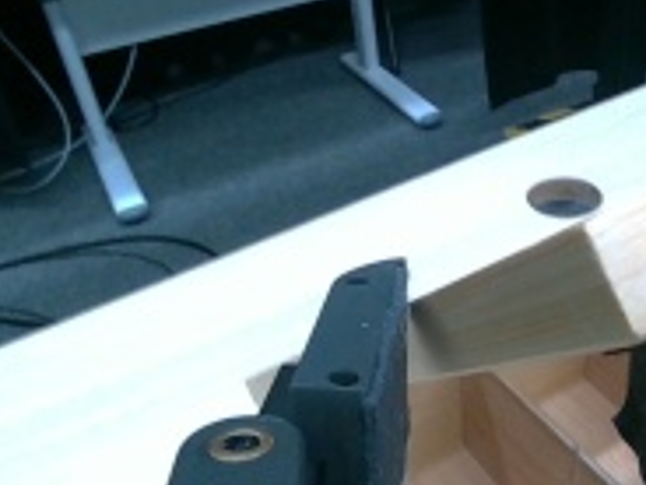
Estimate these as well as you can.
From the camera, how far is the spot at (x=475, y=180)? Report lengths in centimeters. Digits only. 53
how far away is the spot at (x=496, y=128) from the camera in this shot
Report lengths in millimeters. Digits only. 1915
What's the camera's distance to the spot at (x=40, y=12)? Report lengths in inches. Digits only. 77
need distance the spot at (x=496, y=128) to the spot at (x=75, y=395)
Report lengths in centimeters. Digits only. 165
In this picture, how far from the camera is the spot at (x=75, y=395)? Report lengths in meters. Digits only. 0.41
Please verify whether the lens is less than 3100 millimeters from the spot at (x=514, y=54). Yes
